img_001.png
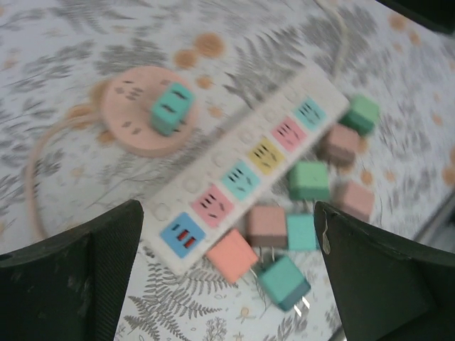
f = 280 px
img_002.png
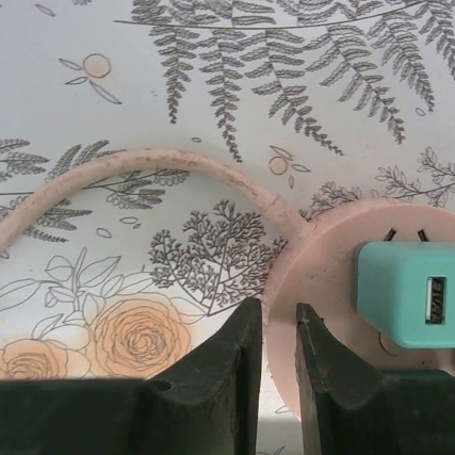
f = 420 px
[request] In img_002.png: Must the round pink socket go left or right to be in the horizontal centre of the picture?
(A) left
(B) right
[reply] A
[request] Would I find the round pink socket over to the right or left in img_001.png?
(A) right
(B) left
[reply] B
